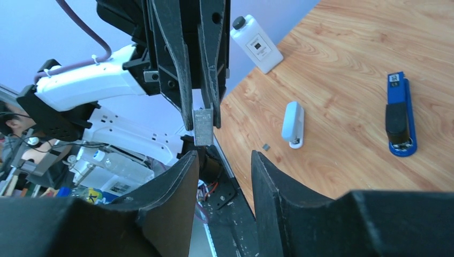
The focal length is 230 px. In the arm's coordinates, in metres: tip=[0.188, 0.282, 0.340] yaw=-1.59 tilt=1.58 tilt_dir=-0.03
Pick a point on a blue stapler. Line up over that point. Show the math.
Blue stapler: at (401, 131)
Where the gripper would land: (361, 249)
Gap right in the picture ≈ 0.118 m
Gap up in the picture ≈ 0.127 m
Picture right, in the arm's axes = (cos(yaw), sin(yaw)) = (cos(-1.59), sin(-1.59)) = (-0.019, -1.000)
Picture up, in the arm's axes = (-sin(yaw), cos(yaw)) = (1.000, -0.019)
Move = gap right × picture right + gap up × picture up = 0.118 × (-0.019, -1.000) + 0.127 × (1.000, -0.019) = (0.125, -0.120) m
Target = tip + move = (0.188, 0.282) + (0.125, -0.120) = (0.313, 0.162) m
Distance to move = √(0.125² + (-0.120)²) = 0.173 m
Lined up already (within 0.02 m)? 0.173 ≥ 0.02, so no
